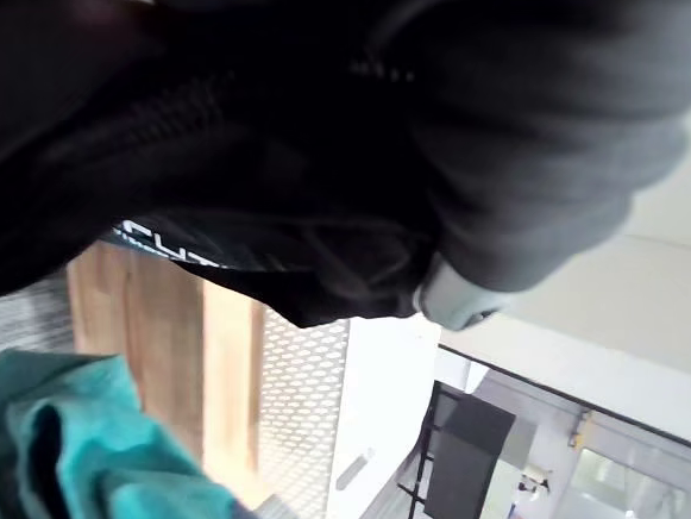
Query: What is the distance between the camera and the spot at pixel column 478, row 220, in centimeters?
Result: 6.5 centimeters.
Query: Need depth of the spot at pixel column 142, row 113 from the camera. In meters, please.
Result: 0.088 meters.
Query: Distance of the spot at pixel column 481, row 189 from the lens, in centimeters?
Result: 6.1 centimeters.
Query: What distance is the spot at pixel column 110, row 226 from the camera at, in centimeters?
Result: 11.1 centimeters.
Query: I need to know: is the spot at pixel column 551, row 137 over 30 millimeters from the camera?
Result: Yes.
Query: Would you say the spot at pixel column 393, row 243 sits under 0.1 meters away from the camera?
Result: Yes.
